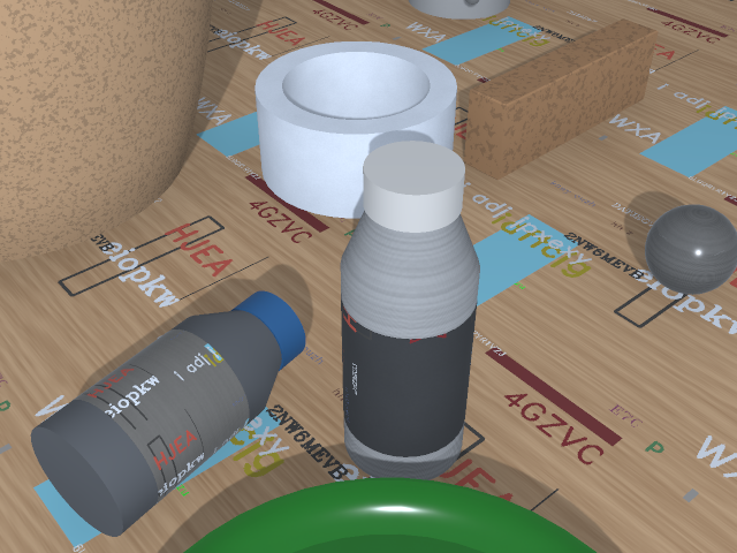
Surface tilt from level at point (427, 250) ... 68 deg
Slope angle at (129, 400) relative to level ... 11 deg
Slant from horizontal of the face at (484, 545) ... 31 deg
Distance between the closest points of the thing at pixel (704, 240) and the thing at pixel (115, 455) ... 16 cm
